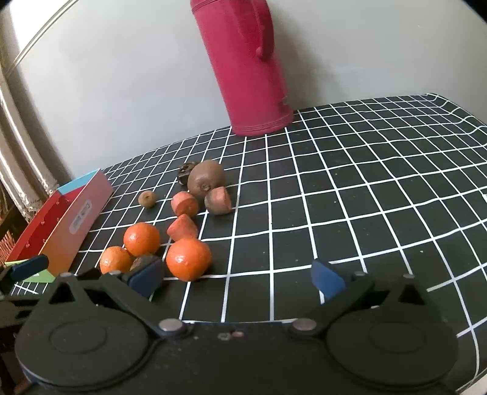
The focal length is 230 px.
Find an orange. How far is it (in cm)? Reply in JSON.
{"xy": [188, 258], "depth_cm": 18.3}
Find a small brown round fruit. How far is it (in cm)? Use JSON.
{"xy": [148, 198], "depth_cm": 31.8}
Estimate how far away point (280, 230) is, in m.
0.220
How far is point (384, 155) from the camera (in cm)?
25.9
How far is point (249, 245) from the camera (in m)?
0.218
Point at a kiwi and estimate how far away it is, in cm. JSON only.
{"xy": [207, 176], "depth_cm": 26.7}
